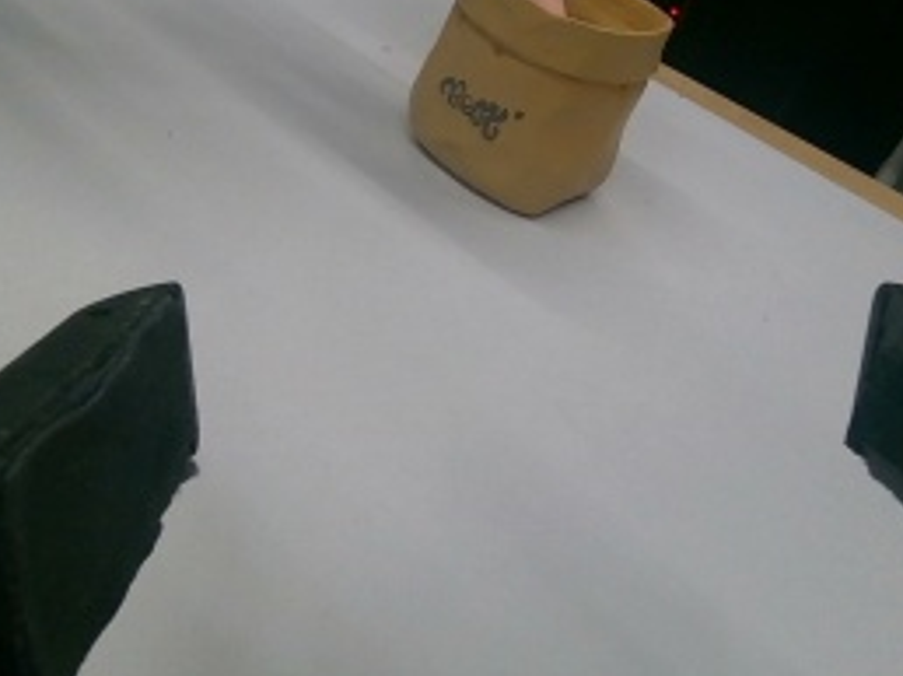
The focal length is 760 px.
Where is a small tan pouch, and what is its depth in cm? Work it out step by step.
Pixel: (530, 82)
Opposite edges: (440, 36), (623, 124)
Apparent size = √((623 - 440)² + (124 - 36)²) = 203 px
Physical size ≈ 7.5 cm
Depth = focal length · physical size / apparent size = 760 · 7.5 / 203 = 28.1 cm
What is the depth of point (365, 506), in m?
0.172
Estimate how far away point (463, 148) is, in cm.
28.7
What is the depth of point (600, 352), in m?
0.239
